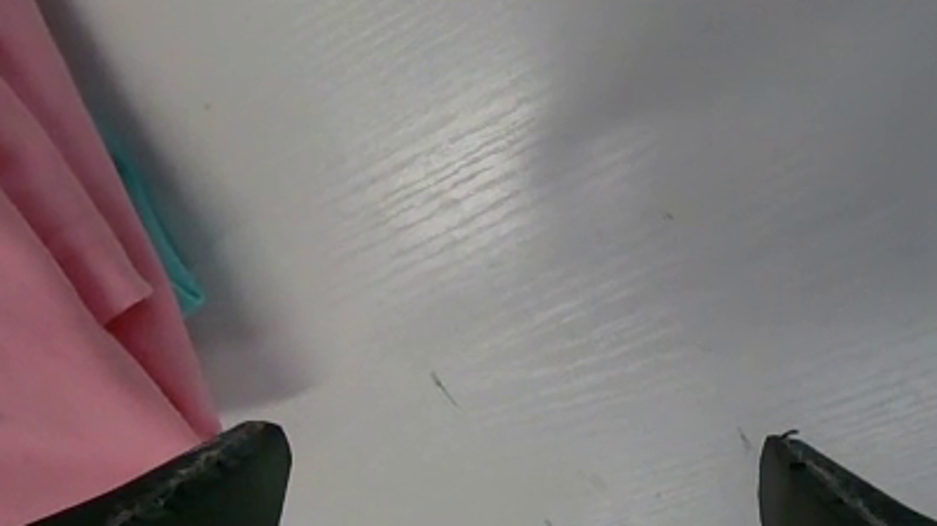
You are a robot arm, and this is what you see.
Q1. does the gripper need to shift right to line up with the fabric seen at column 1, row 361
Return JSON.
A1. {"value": false}

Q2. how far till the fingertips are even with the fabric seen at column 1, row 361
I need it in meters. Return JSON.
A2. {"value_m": 0.049}

